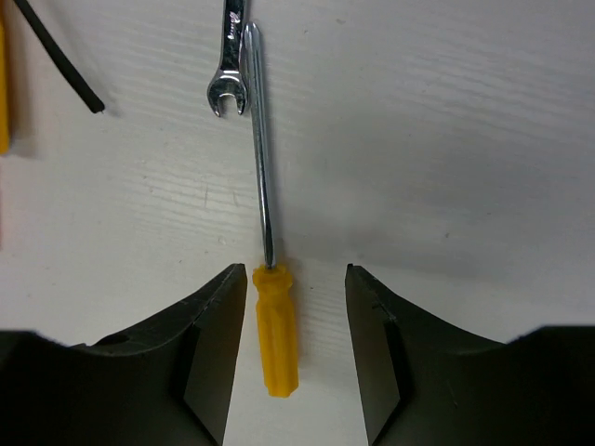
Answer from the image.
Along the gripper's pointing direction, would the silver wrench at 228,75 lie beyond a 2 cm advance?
yes
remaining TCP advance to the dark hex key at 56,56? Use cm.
5.5 cm
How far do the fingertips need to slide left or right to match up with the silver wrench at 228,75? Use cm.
2.5 cm left
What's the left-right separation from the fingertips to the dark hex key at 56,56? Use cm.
9.1 cm left
